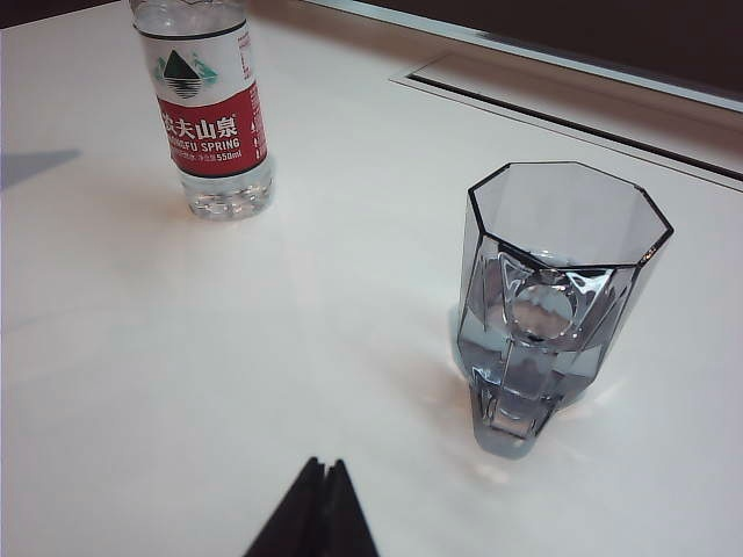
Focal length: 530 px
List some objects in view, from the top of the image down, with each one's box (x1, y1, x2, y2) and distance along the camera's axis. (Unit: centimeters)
1. plastic water bottle: [130, 0, 274, 220]; 31.0 cm
2. clear drinking glass: [457, 162, 673, 439]; 27.7 cm

